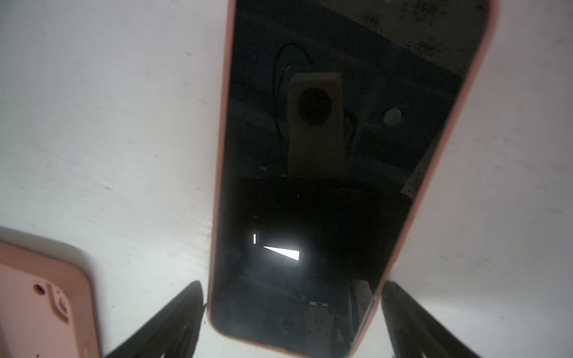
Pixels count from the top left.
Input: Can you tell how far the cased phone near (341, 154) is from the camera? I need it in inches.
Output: 3.1 inches.
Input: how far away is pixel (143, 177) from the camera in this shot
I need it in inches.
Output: 3.5 inches.
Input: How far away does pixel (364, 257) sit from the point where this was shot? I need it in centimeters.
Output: 9.2 centimeters.
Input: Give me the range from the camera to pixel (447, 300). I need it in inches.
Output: 3.8 inches.
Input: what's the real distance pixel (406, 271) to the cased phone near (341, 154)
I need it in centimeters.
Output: 6.1 centimeters.
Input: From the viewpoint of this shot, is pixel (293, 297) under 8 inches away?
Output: Yes.
